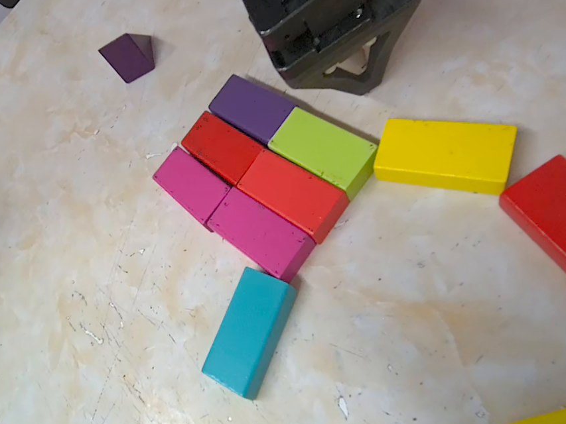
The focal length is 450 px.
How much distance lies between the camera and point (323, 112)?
30.3 cm

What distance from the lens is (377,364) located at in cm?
23.3

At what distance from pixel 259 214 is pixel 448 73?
0.134 metres

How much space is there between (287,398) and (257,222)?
0.093 meters

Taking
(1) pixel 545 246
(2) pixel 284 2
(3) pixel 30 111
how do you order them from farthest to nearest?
(3) pixel 30 111 → (1) pixel 545 246 → (2) pixel 284 2

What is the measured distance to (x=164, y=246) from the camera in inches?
11.86

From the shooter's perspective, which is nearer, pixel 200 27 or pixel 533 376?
pixel 533 376

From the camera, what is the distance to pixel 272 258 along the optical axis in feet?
0.840

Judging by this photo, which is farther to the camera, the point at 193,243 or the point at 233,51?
the point at 233,51

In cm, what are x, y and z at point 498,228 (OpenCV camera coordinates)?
(10.1, 0.8, 24.3)

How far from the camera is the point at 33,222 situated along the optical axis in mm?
355

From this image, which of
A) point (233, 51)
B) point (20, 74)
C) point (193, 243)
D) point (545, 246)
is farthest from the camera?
point (20, 74)

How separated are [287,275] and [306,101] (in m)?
0.117

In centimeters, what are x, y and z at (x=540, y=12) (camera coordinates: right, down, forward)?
(13.8, -10.3, 28.2)

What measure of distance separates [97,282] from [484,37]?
28.8cm

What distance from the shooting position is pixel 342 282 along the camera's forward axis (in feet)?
0.835

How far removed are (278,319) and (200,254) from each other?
0.075 m

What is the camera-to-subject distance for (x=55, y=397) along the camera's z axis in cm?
28.1

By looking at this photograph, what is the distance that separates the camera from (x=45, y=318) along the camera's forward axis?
310 mm

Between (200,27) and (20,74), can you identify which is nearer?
(200,27)

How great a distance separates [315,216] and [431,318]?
0.075 meters

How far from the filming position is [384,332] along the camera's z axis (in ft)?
0.782

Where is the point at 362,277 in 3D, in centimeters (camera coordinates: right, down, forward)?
(4.0, 3.3, 25.3)
